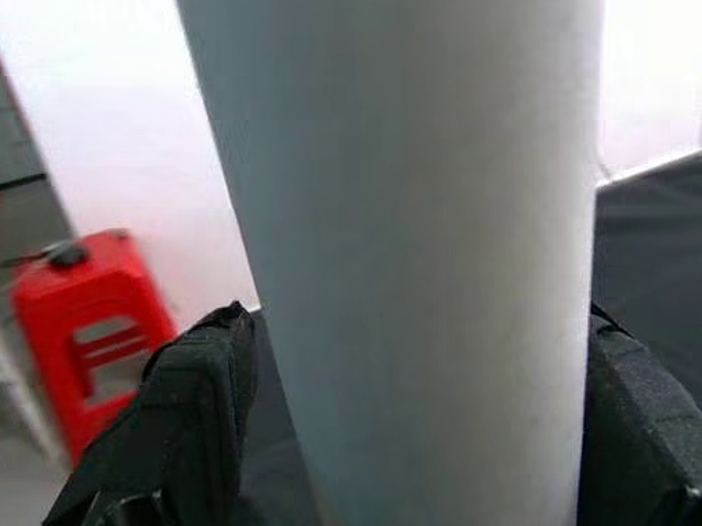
How far is the spot at pixel [214, 414] from the spot at pixel [485, 464]? Report lengths in centimeters. No need to be exact.
Answer:
~4 centimetres
I'd like the distance from the camera to the spot at pixel [184, 401]. Report lengths in centimeters. No need to be exact.
Answer:
~7 centimetres
Find the distance between the spot at pixel [166, 399] and the spot at pixel [145, 465]. Report lengths in centimeters. No need to be exact.
Answer:
~1 centimetre
Depth reading at the spot at pixel [145, 465]? Report lengths in centimeters. No need to be exact.
Answer:
~6 centimetres
How far is the spot at pixel [485, 464] from where the picture was taken? Report lengths in centimeters. No need to be exact.
Answer:
~6 centimetres
Say the depth of the spot at pixel [214, 414]. Report lengths in centimeters. No need to be exact.
Answer:
~8 centimetres
What depth would a depth sensor at the camera report for the spot at pixel [366, 361]? Report lengths in centimeters. No need to be exact.
Answer:
~6 centimetres
Please report the distance between the lens and the spot at pixel [480, 503]. Report lengths in centimeters. No need to be exact.
Answer:
~6 centimetres
